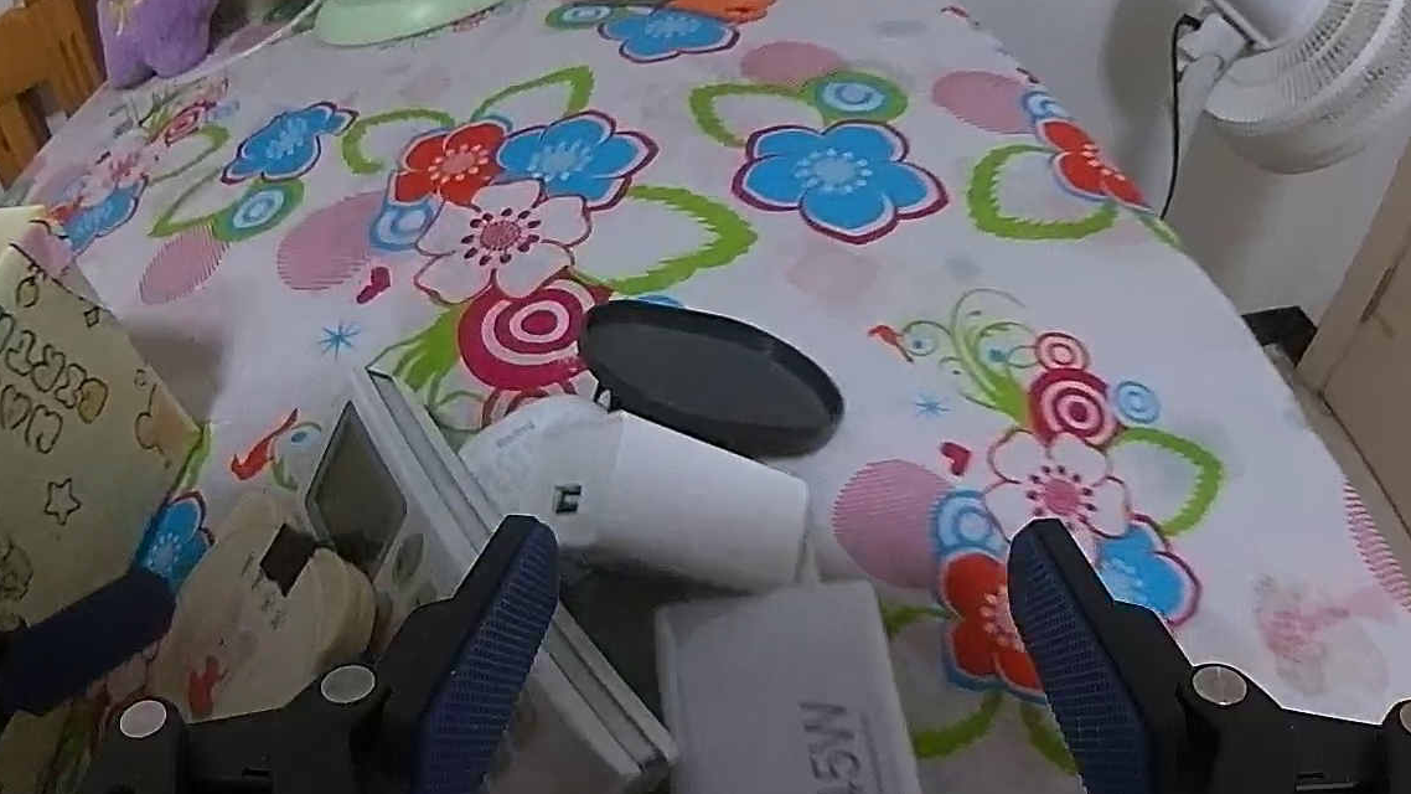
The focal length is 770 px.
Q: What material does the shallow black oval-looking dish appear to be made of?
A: Plastic, it seems.
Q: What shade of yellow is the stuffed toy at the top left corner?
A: It's purple, not yellow.
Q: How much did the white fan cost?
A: Can't tell from the photo.
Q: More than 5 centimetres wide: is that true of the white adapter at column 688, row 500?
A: nope
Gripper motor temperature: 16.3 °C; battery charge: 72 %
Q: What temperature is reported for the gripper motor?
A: The gripper motor temperature is 16.3 °C.
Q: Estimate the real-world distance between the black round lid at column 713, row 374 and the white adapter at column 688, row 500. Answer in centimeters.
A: approx 5.6 centimetres
